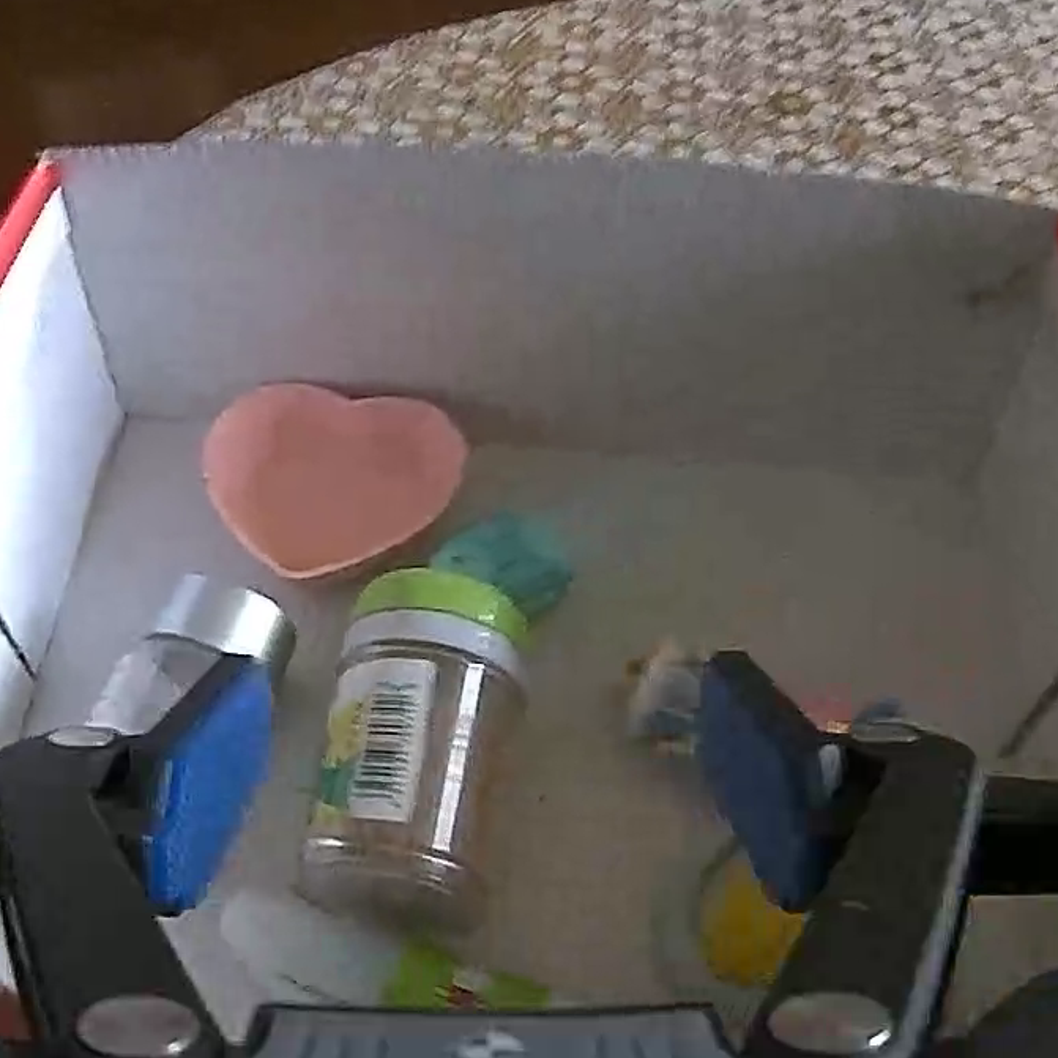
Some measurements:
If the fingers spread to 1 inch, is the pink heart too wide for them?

Yep

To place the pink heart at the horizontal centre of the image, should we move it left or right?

Right

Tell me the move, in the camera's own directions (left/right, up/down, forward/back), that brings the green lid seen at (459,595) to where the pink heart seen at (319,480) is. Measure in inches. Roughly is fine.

Left: 2 inches / up: 1 inch / forward: 2 inches

